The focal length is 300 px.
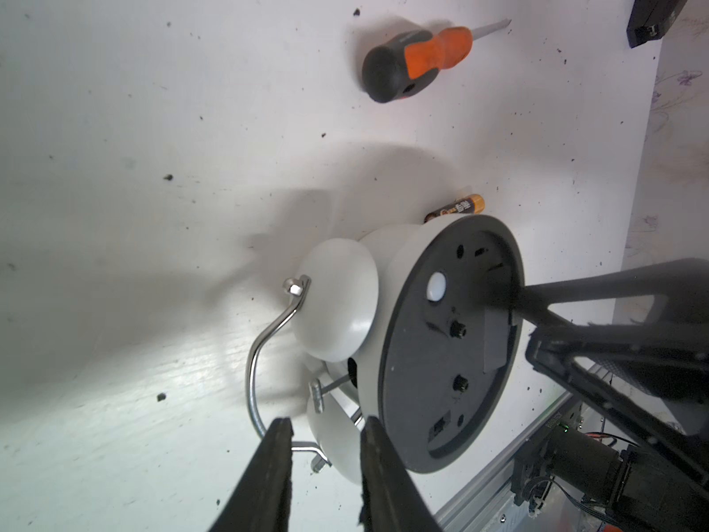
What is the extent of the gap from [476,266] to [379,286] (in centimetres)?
5.3

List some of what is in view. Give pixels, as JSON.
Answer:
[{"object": "battery", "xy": [457, 209]}]

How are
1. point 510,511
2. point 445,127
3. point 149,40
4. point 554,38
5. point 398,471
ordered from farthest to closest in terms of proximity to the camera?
1. point 510,511
2. point 554,38
3. point 445,127
4. point 149,40
5. point 398,471

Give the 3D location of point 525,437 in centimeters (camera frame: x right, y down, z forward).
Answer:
(21.0, 19.9, 39.3)

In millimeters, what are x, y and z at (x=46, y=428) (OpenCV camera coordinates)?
(-104, 52, 92)

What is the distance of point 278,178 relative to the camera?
130 mm

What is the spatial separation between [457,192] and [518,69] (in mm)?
114

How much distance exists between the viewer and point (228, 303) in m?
0.125

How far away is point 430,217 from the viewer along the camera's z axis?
0.650ft

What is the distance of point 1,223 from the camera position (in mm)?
78

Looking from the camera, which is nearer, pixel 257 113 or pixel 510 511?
pixel 257 113

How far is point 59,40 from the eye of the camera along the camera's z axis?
79 millimetres

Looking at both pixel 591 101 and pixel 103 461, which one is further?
pixel 591 101

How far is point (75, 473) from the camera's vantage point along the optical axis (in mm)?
99

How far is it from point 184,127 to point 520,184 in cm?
27.2

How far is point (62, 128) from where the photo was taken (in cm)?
8.3

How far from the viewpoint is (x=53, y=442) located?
0.094 m

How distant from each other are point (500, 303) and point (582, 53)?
0.990 feet
